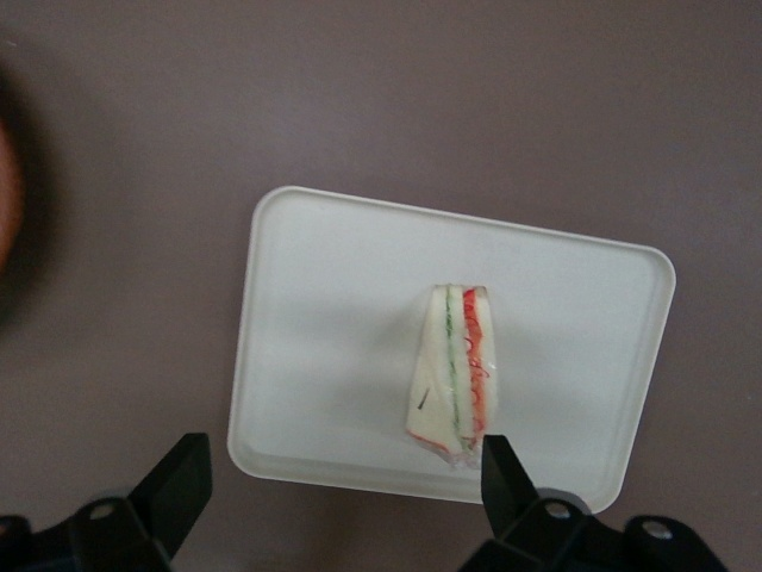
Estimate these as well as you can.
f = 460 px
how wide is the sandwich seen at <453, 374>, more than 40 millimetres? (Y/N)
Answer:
Y
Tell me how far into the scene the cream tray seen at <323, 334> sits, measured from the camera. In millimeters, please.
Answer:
411 millimetres
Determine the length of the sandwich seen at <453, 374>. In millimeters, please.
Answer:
157 millimetres
